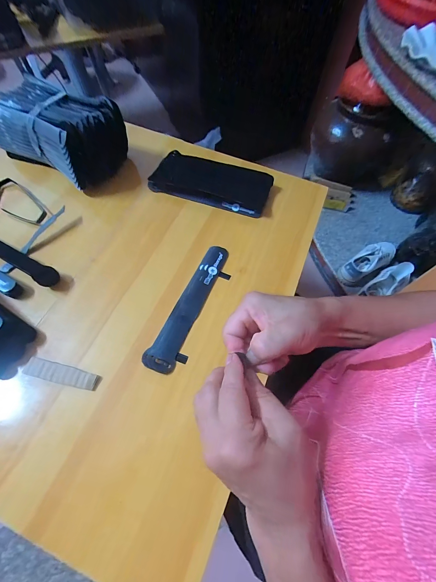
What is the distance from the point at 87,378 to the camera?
0.307 m

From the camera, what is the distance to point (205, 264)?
38.2 centimetres

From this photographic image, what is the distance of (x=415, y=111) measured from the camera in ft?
1.627

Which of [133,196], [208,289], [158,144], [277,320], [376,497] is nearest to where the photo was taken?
[376,497]

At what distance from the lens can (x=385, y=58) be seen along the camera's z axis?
0.557 metres

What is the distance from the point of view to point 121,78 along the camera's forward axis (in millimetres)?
1485

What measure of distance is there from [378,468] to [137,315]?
310 millimetres

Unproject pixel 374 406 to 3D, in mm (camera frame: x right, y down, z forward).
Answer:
(117, 86, 194)

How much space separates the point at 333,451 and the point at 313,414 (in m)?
0.113

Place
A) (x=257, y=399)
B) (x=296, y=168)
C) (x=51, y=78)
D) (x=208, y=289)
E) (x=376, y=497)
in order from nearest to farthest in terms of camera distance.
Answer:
(x=376, y=497), (x=257, y=399), (x=208, y=289), (x=296, y=168), (x=51, y=78)

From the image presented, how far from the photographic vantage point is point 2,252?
1.206 feet

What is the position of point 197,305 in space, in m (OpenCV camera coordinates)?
(-0.029, 0.020, 0.356)

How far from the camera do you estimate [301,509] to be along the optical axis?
16.7 cm

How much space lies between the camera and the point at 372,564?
14.2cm

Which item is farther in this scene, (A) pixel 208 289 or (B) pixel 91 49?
(B) pixel 91 49

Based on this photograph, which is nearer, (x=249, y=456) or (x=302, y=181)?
(x=249, y=456)

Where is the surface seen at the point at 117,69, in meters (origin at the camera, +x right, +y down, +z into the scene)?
(-0.571, -1.256, 1.469)

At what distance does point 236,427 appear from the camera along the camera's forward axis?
0.567 feet

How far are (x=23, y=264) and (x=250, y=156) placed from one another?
1.136 metres

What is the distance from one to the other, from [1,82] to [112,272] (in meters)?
1.570

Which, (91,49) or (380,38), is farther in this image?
(91,49)

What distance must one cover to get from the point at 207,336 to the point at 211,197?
239 millimetres

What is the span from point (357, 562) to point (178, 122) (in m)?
1.589
